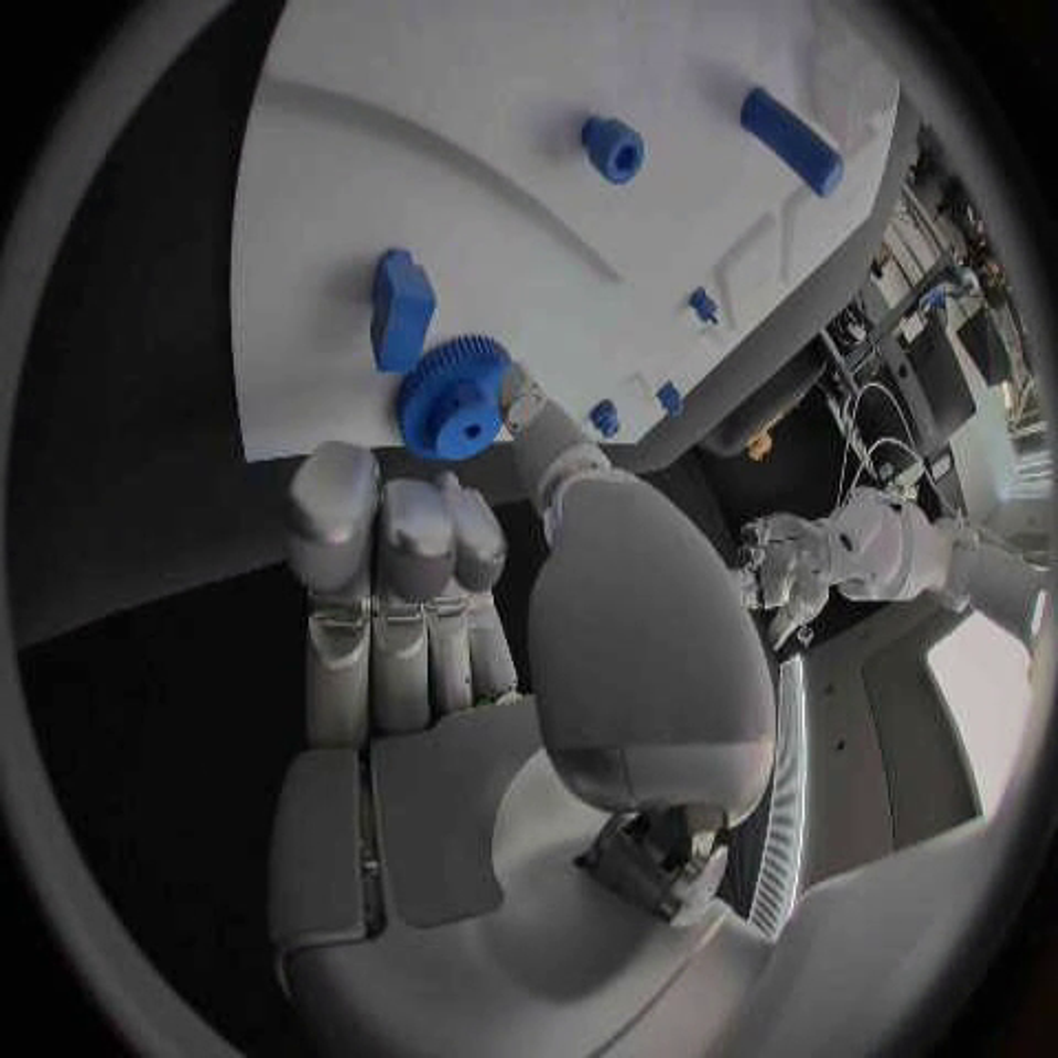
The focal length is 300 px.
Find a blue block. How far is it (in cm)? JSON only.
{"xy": [400, 305], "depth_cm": 6.2}
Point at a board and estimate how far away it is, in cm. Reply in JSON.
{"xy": [510, 199], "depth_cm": 7.2}
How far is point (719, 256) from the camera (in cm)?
12.4
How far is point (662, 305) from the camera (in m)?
0.15
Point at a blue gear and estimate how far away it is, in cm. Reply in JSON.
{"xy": [452, 397], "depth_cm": 11.7}
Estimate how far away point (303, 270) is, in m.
0.06
